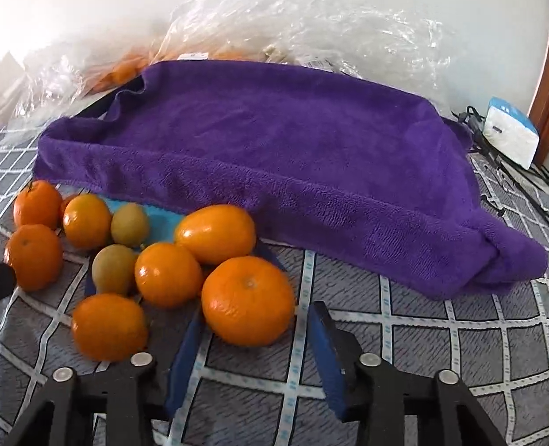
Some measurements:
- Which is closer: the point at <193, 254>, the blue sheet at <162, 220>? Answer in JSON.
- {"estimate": "point at <193, 254>"}
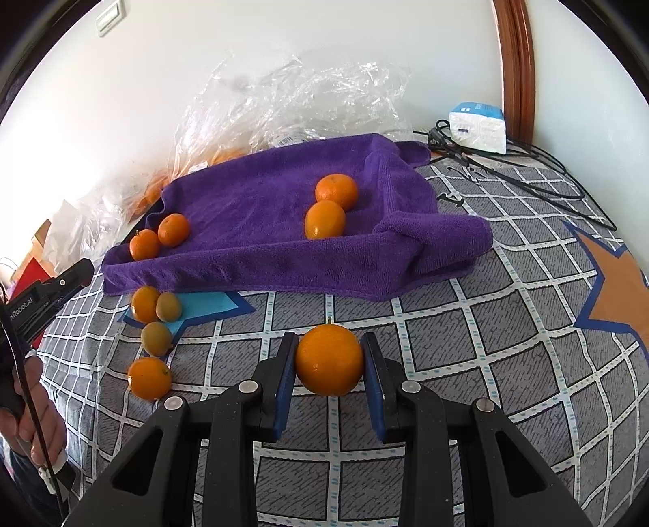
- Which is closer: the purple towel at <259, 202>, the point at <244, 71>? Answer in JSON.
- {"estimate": "purple towel at <259, 202>"}
